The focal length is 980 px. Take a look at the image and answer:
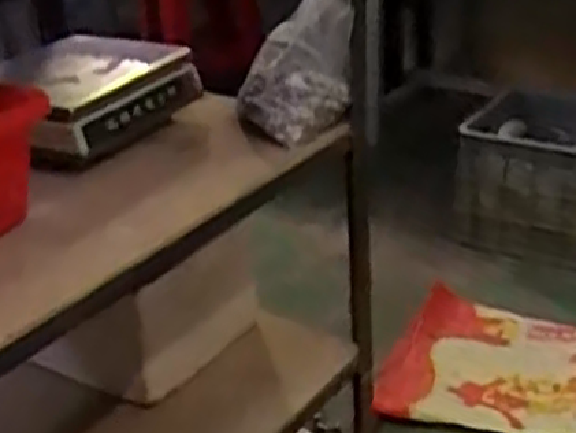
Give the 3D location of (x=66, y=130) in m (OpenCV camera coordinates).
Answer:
(-0.289, -0.111, 1.278)

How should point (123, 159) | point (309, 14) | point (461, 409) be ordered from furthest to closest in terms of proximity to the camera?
point (461, 409), point (309, 14), point (123, 159)

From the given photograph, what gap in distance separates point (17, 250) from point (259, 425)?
1.499 feet

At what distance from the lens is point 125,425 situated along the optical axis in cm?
147.0

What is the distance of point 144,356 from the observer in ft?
5.088

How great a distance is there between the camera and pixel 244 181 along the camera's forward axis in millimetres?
1260

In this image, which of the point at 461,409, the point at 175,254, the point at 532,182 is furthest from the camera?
the point at 532,182

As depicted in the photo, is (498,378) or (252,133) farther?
(498,378)

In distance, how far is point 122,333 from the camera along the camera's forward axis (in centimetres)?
157.5

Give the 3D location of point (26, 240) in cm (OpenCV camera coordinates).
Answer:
(-31.2, 2.9, 117.1)

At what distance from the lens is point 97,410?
1.520m

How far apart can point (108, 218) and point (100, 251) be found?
66mm

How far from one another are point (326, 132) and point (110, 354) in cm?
53.5

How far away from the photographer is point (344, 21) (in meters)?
1.441

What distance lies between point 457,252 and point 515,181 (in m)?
0.261

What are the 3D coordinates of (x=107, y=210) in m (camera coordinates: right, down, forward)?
(-0.228, -0.008, 1.235)

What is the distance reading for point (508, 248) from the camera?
2162mm

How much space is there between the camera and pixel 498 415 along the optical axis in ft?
5.354

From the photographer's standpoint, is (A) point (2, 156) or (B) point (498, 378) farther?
(B) point (498, 378)

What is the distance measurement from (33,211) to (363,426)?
721 mm

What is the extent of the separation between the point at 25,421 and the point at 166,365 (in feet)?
0.758

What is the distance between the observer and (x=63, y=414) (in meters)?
1.529

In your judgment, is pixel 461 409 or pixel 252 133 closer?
pixel 252 133
